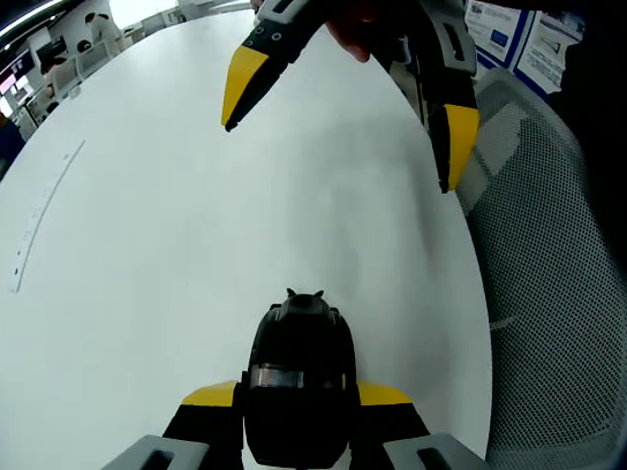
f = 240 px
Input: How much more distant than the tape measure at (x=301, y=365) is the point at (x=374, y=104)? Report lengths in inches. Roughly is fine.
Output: 10in.
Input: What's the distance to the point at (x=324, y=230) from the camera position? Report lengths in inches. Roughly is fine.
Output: 8in.
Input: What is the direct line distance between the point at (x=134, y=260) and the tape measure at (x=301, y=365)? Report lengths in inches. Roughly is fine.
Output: 8in.
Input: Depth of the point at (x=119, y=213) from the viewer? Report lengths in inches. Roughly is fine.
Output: 8in.
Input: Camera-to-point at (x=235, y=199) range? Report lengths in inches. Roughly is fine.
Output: 9in.
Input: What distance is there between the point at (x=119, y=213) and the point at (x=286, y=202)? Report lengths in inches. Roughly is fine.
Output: 7in.
